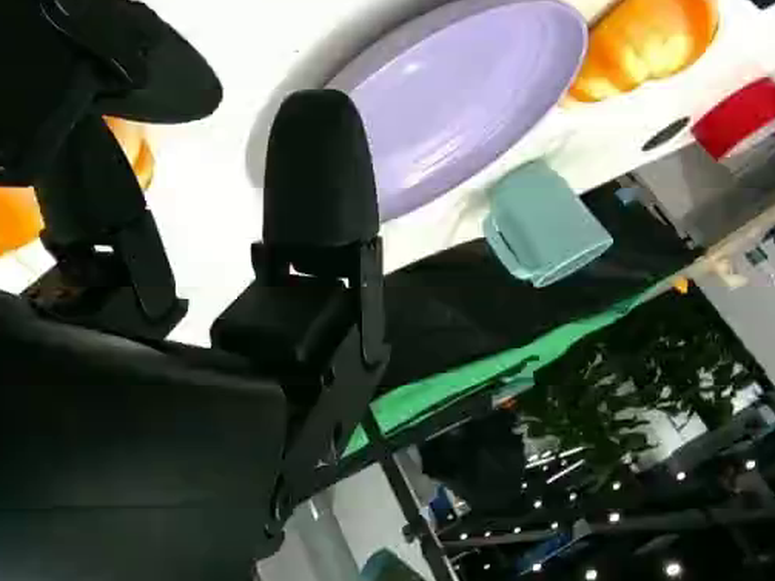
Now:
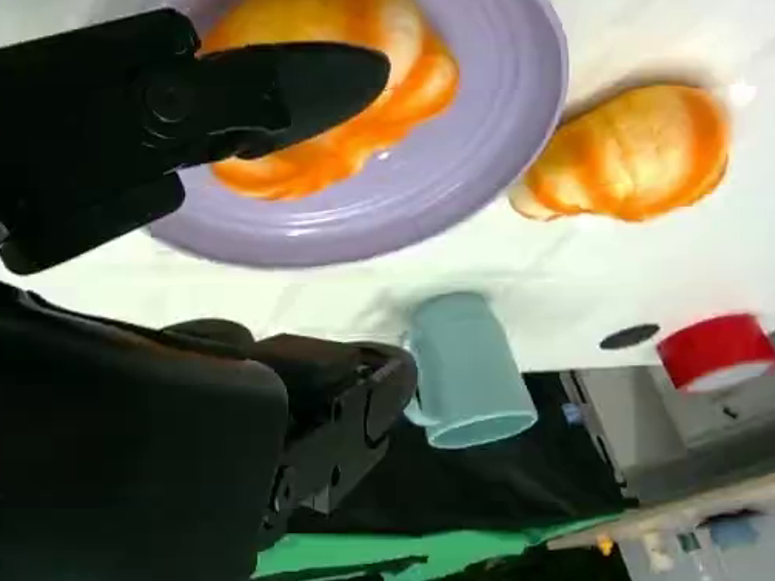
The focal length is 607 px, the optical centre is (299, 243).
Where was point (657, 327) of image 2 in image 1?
[687, 118]
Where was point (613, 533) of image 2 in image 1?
[687, 273]
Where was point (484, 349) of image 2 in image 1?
[556, 203]
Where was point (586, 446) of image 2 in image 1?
[645, 218]
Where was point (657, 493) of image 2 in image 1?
[719, 227]
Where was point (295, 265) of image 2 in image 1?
[408, 211]
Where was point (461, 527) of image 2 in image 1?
[560, 324]
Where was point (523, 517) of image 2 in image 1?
[608, 297]
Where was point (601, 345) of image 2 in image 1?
[644, 149]
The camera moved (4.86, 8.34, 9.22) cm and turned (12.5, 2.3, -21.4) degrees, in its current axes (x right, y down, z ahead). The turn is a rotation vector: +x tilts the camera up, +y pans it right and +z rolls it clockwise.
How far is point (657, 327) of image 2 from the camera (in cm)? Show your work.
In image 1: (687, 118)
Lens distortion: small
With the camera's turn undone = (687, 118) rotated by (-12.5, -2.3, 21.4) degrees = (650, 392)
Shift in y = 392 − 327 = 65 px
Pixels from centre = 392 − 243 = 149 px
Depth = (focal length × move down − pixels from centre × move ahead) / shift = (607 × 8.34 − 149 × 9.22) / 65 = (5062.38 − 1373.78) / 65 = 3688.6 / 65 = 56.7 cm
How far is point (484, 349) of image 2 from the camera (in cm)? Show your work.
In image 1: (556, 203)
Lens distortion: small
With the camera's turn undone = (556, 203) rotated by (-12.5, -2.3, 21.4) degrees = (507, 427)
Shift in y = 427 − 349 = 78 px
Pixels from centre = 427 − 243 = 184 px
Depth = (focal length × move down − pixels from centre × move ahead) / shift = (607 × 8.34 − 184 × 9.22) / 78 = (5062.38 − 1696.48) / 78 = 3365.9 / 78 = 43.2 cm
